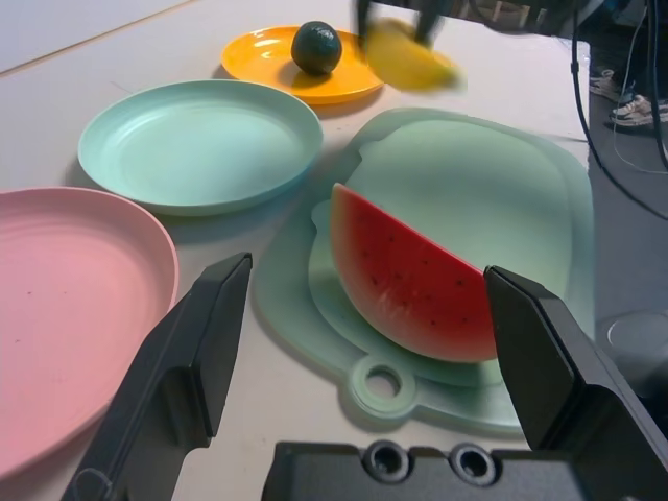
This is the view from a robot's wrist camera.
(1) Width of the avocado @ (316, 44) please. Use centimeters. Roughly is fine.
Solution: Approx. 6 centimeters
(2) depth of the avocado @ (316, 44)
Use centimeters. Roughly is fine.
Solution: Approx. 47 centimeters
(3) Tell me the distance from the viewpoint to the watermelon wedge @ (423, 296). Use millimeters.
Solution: Approx. 213 millimeters
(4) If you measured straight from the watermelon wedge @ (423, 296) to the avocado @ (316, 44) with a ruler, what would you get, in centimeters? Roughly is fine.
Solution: Approx. 37 centimeters
